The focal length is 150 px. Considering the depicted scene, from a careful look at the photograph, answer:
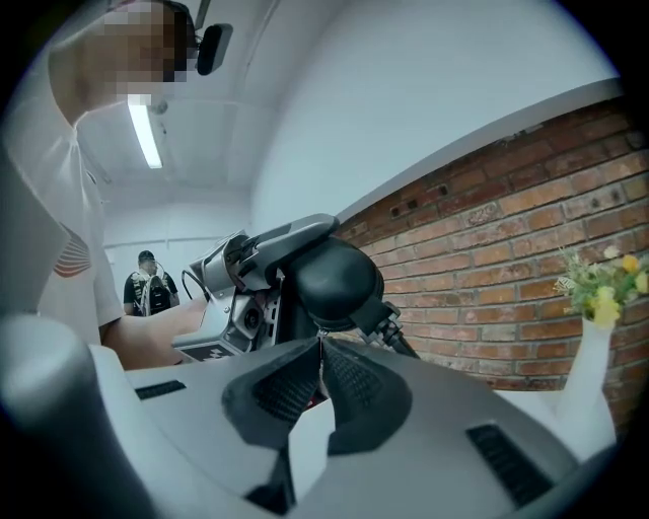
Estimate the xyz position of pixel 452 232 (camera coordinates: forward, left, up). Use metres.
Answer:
(0.391, -0.403, 0.093)

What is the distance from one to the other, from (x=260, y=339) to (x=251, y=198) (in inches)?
111.00

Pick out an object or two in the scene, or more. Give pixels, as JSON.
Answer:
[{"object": "brick wall", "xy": [527, 253]}]

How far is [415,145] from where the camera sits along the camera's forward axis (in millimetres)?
327

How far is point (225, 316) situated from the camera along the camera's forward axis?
0.350 ft

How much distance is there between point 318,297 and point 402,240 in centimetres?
54.0

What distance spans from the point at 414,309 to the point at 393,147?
1.847ft

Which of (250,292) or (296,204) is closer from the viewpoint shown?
(250,292)

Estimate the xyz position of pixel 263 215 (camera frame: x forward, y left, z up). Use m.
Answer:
(1.723, 0.725, 0.564)

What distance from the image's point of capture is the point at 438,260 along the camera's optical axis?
43.7cm

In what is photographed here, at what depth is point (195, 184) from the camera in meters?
1.928

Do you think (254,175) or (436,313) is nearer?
(436,313)

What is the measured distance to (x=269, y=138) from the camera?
147.6cm

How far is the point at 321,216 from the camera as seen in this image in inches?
5.41

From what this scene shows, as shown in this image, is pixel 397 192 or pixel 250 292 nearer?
pixel 250 292

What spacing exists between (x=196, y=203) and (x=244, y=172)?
3.118ft

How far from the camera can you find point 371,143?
0.444m

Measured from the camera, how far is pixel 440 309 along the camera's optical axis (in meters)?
0.432
